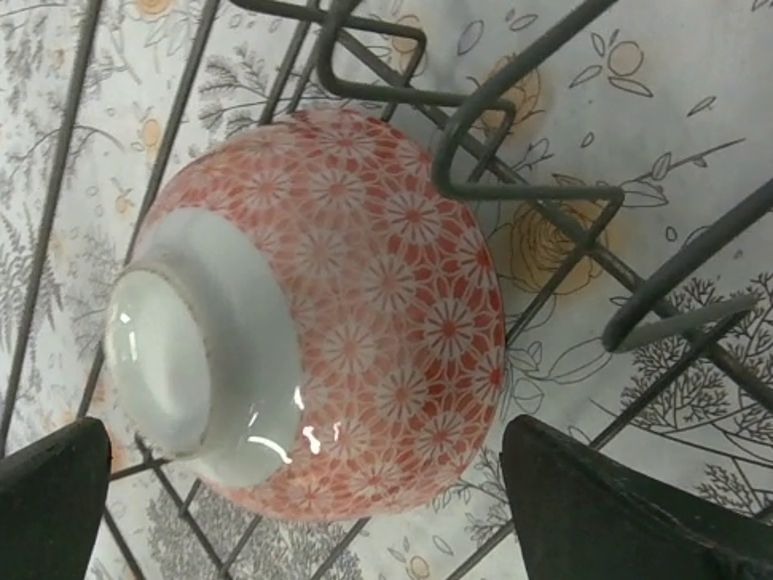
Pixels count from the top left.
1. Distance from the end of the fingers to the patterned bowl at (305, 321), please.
2.4 cm
